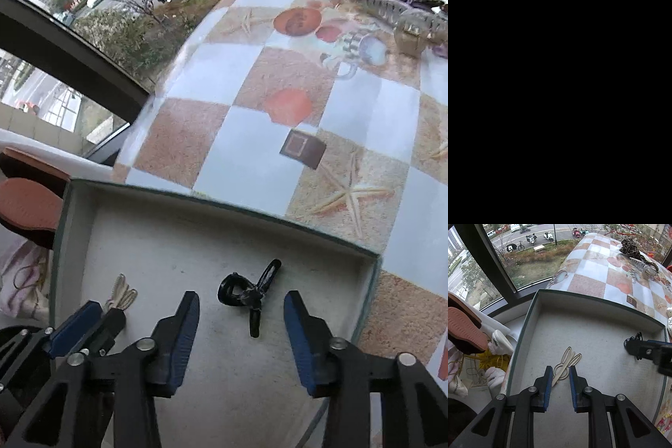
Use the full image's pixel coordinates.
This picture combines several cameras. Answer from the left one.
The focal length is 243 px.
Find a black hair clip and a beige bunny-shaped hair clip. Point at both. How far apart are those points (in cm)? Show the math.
Black hair clip: pixel (248, 293), depth ≈ 11.9 cm
Beige bunny-shaped hair clip: pixel (122, 293), depth ≈ 16.4 cm
Difference in the image plane ≈ 9.4 cm
Depth difference = 16.4 - 11.9 = 4.5 cm
Straight-line distance = √(difference in the image plane² + depth difference²) = √(9.4² + 4.5²) = 10.4 cm
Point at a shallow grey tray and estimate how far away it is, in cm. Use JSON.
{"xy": [367, 303], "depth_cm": 9.0}
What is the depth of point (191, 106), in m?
0.164
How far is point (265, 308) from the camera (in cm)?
13.3
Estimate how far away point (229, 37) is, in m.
0.162
